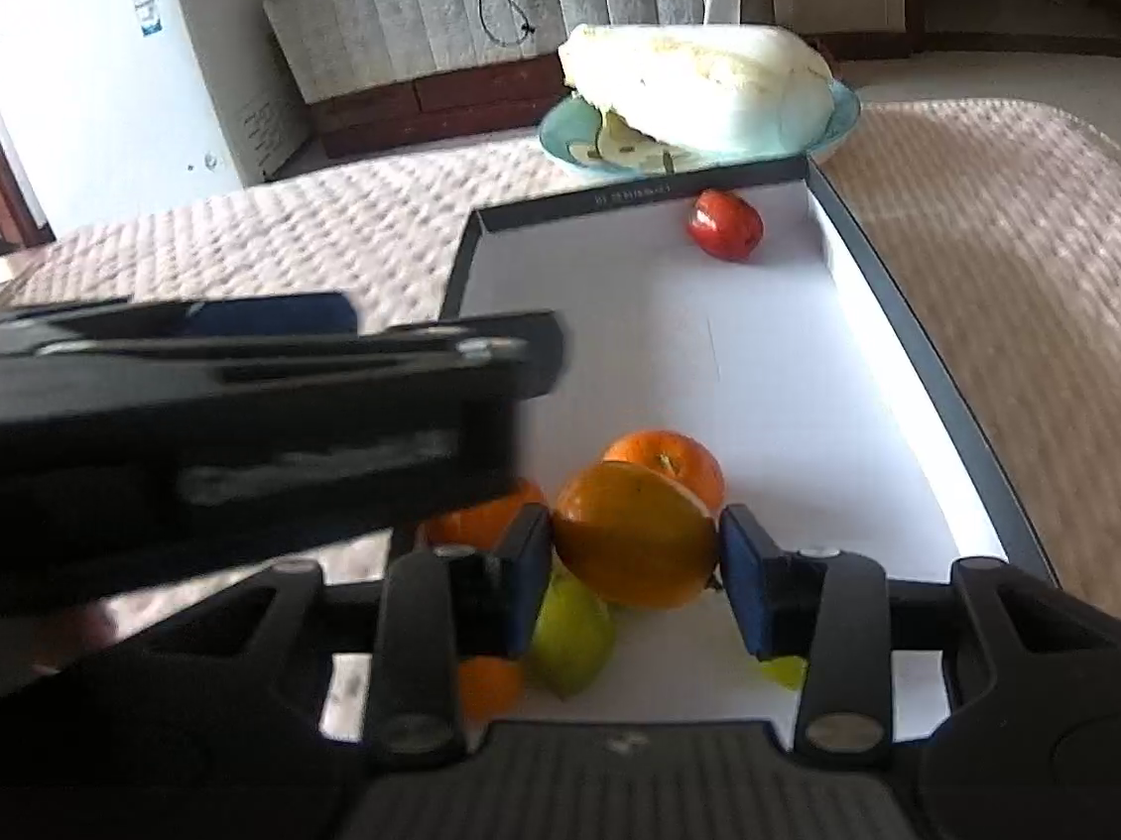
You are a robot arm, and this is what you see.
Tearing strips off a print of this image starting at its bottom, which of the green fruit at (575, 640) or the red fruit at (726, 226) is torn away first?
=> The green fruit
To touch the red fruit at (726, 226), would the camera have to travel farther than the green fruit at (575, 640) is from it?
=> Yes
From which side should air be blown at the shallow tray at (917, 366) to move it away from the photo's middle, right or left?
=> Left
